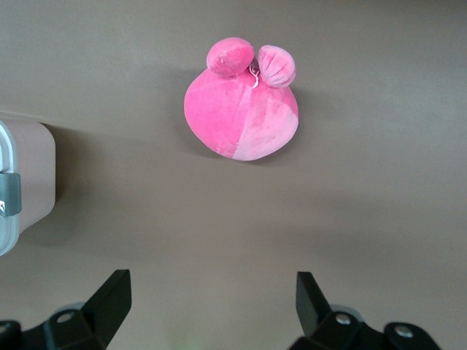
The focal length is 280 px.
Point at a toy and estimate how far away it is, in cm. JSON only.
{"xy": [241, 109], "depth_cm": 38.5}
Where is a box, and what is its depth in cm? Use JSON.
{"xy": [22, 185], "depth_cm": 43.6}
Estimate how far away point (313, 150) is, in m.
0.54
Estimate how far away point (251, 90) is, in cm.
37.8
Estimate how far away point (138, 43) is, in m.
0.51
